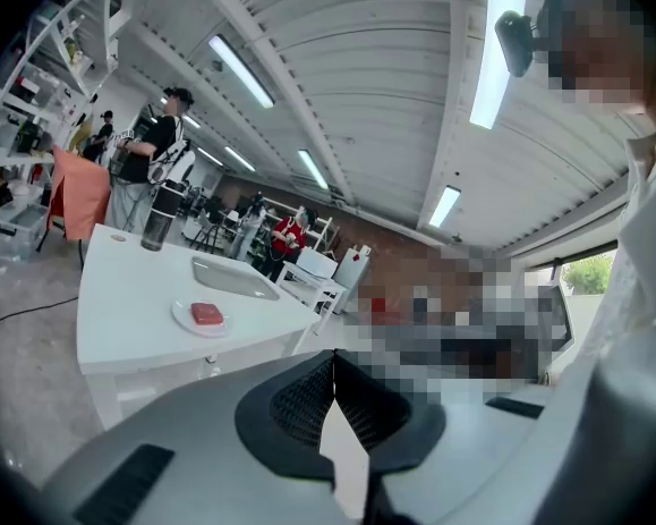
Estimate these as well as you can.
What's farther from the viewpoint: the surface at (272, 185) or the plate at (185, 318)? the surface at (272, 185)
Depth ordering question: the surface at (365, 220) in front of the surface at (223, 177) relative to the camera? yes
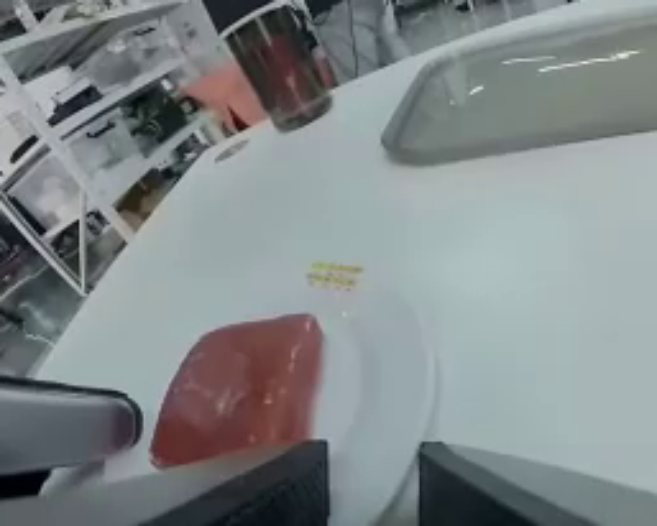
What's farther from the viewpoint: the surface at (517, 340) or the surface at (302, 238)? the surface at (302, 238)
Depth ordering question: the meat at (239, 386) in front of the surface at (131, 95) relative to the camera? yes
